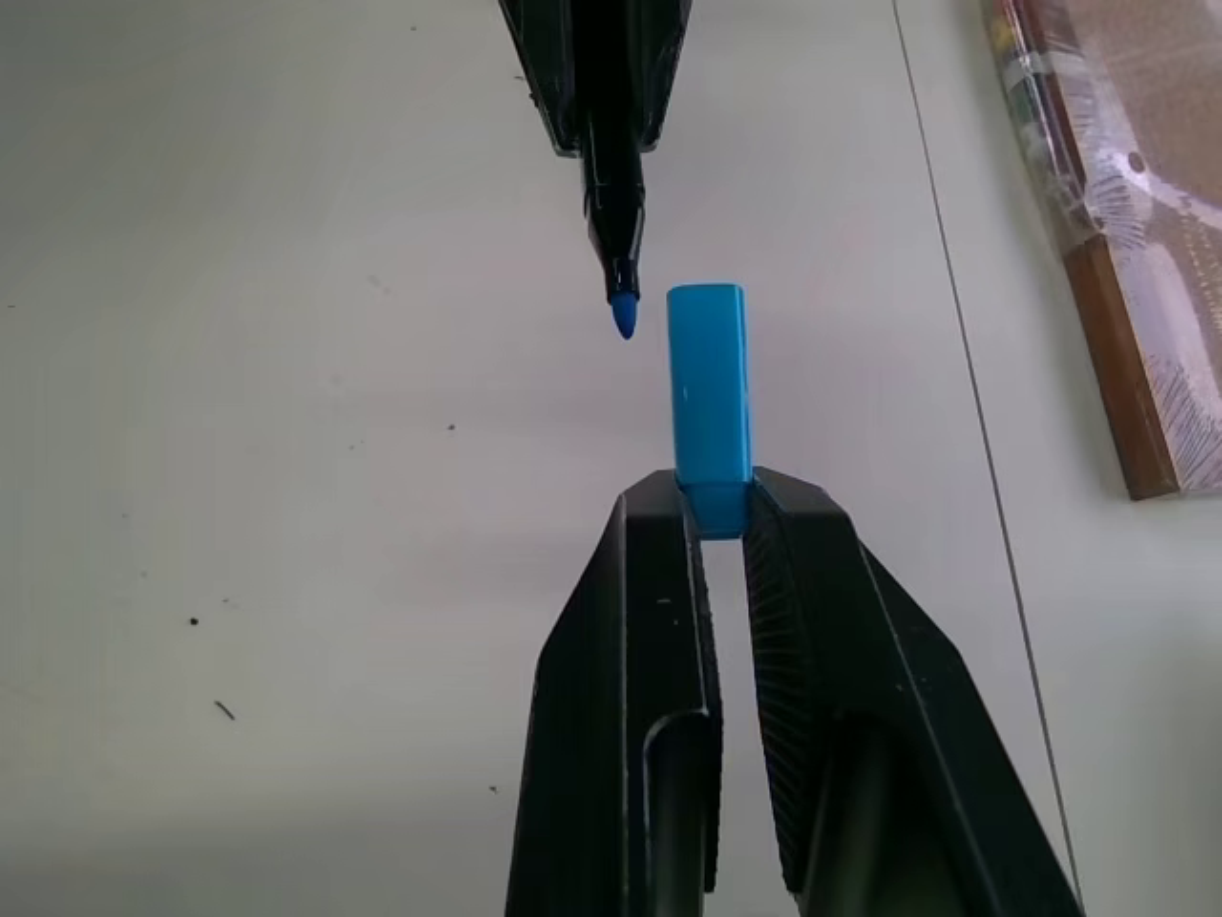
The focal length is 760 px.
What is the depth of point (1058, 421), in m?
0.27
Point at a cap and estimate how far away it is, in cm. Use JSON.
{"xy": [709, 407], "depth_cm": 9.9}
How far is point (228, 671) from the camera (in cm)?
17.0
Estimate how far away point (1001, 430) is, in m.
0.26
